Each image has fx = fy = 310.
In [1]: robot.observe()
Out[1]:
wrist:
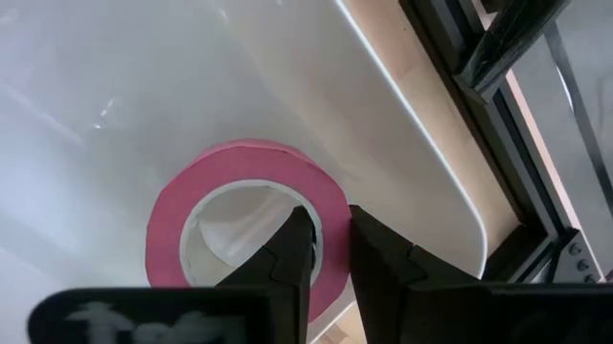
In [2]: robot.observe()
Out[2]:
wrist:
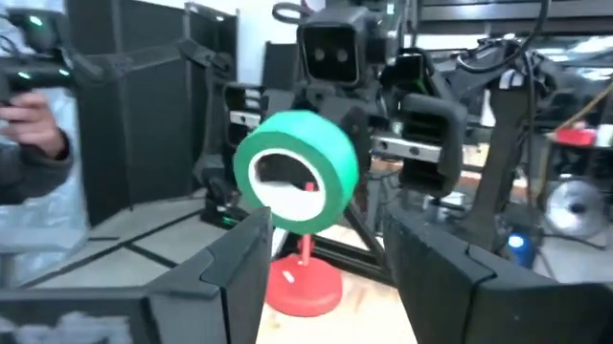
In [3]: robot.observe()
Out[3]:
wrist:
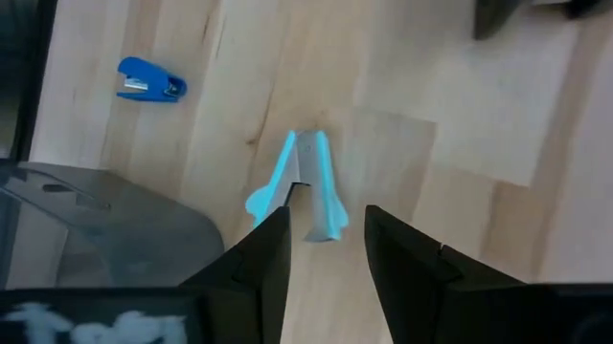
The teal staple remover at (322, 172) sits 15cm from the camera.
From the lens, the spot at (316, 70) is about 17cm away.
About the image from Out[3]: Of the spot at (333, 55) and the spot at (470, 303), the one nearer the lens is the spot at (470, 303).
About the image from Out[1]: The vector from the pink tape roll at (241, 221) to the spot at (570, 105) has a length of 23cm.
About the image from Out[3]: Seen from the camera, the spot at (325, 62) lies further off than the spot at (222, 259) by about 10cm.
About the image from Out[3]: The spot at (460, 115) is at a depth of 14cm.
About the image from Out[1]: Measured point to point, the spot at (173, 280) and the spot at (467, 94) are 16cm apart.
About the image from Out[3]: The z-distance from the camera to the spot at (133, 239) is 14cm.
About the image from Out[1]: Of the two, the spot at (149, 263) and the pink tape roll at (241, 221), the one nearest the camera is the spot at (149, 263).
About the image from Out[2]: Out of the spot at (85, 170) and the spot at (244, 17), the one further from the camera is the spot at (244, 17).
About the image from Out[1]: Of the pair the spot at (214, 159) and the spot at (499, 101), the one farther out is the spot at (499, 101).
